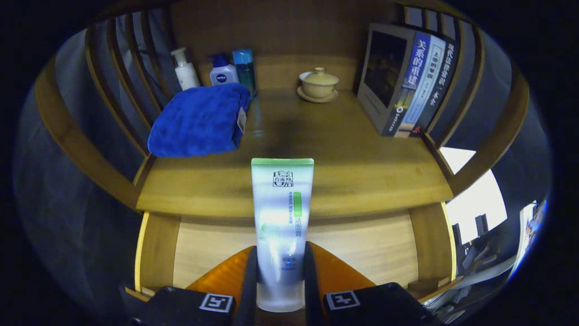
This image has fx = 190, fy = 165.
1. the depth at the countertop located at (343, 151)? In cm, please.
27.9 cm
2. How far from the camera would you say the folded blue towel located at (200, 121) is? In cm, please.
25.2 cm
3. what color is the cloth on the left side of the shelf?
bright blue
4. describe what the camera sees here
A gripper holds a white and green tube in front of a wooden shelf with a blue cloth, a few bottles, a lidded bowl on a saucer and some upright books.
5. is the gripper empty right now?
No, it's holding a tube.
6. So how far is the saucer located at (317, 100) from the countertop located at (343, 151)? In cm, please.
15.0 cm
